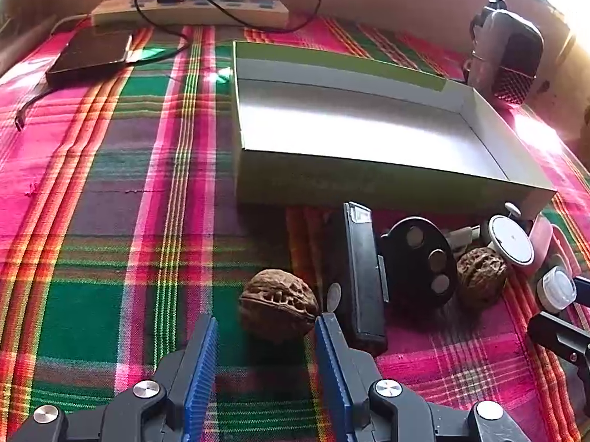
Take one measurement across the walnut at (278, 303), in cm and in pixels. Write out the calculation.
Physical size ≈ 2.6 cm
Edges: (265, 338), (291, 273)
Size in pixels = √((291 - 265)² + (338 - 273)²) = 70 px
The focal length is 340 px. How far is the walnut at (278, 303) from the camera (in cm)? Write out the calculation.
Depth = focal length × physical size / size in pixels = 340 × 2.6 / 70 = 12.6 cm
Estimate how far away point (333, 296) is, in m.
0.136
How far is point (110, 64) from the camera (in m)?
0.243
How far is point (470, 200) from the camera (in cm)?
18.7
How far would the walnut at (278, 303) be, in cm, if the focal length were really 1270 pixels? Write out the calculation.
Depth = focal length × physical size / size in pixels = 1270 × 2.6 / 70 = 47.2 cm
